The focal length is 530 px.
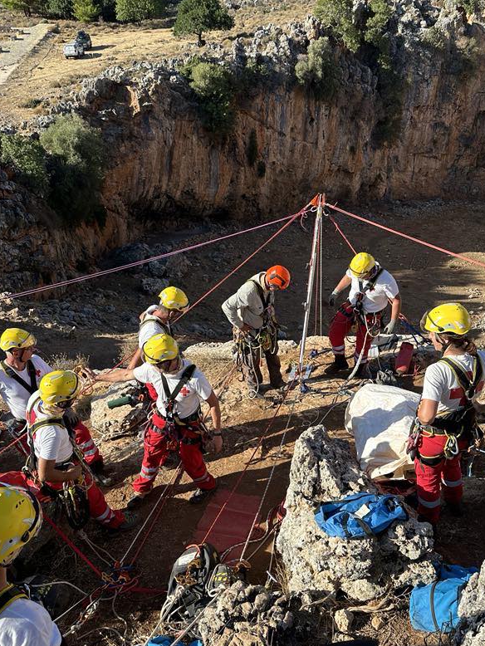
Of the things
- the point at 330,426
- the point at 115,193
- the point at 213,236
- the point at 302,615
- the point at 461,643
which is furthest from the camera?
the point at 213,236

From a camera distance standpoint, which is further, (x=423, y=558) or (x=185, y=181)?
(x=185, y=181)

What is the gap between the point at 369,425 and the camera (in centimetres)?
529

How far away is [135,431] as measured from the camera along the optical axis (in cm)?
668

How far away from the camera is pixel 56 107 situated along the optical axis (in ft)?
51.0

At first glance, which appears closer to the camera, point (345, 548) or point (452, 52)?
point (345, 548)

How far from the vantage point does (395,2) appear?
23743 millimetres

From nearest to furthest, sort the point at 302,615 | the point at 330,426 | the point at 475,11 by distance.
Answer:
the point at 302,615 < the point at 330,426 < the point at 475,11

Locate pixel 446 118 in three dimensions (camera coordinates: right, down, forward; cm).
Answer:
(958, -960, 2462)

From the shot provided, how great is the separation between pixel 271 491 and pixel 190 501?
839mm

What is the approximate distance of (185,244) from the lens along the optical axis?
19.4m

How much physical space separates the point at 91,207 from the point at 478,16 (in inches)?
797

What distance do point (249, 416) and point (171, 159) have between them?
13.4 meters

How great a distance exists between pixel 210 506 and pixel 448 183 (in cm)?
2508

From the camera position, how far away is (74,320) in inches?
488

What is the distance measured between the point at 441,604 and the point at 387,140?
23.7 meters

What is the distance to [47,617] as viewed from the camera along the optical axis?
7.99 feet

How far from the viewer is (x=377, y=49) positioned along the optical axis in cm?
2275

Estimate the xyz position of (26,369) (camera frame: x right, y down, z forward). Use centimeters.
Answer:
(-219, 47, 537)

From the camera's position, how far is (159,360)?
4705 mm

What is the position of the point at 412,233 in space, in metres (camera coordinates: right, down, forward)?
(7.42, -3.89, 22.85)

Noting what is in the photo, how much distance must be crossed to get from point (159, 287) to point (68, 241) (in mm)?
2998
